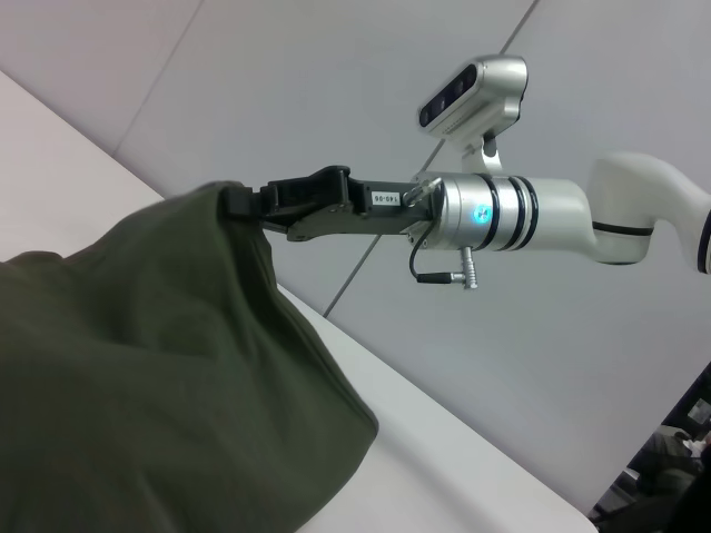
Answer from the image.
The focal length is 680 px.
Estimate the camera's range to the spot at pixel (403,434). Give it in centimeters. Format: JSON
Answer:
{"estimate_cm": 66.0}
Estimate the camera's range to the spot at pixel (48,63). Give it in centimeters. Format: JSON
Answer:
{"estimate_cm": 98.1}
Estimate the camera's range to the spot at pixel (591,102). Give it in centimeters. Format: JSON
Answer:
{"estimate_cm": 78.8}
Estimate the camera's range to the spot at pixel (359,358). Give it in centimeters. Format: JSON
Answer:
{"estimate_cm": 79.7}
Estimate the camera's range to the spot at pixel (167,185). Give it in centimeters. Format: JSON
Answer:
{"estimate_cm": 93.7}
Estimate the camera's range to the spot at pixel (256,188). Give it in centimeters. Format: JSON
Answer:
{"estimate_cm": 90.1}
